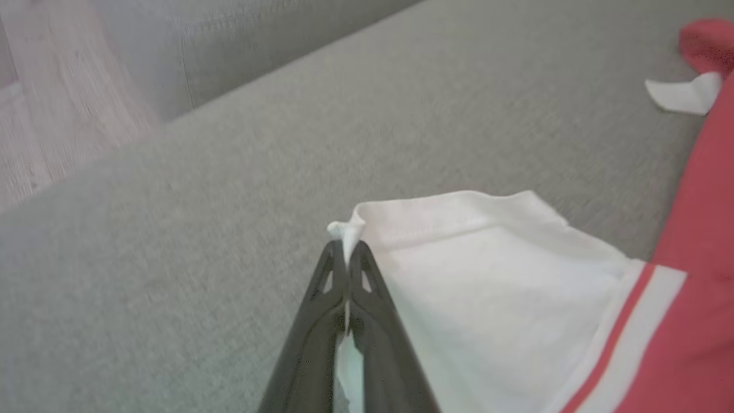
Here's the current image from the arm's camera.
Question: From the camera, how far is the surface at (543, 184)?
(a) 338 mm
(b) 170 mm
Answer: (b) 170 mm

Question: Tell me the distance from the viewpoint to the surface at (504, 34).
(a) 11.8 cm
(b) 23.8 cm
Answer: (b) 23.8 cm

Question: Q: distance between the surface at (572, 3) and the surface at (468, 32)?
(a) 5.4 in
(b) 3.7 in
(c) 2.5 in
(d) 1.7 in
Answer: (b) 3.7 in

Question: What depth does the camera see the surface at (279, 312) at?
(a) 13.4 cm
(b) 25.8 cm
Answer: (a) 13.4 cm

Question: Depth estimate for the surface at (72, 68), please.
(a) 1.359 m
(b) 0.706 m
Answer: (b) 0.706 m

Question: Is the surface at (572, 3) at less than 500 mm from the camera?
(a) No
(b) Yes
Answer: (b) Yes

